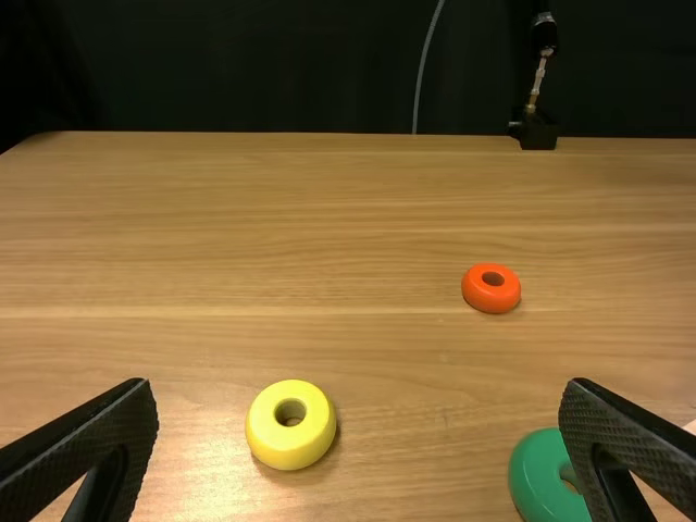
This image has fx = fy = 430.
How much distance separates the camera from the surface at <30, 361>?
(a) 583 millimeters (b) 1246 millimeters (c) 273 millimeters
c
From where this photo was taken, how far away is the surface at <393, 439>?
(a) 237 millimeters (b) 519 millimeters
a
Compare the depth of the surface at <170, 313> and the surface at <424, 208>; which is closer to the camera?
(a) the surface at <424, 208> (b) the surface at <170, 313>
b
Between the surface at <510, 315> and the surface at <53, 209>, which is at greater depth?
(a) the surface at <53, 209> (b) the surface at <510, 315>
a
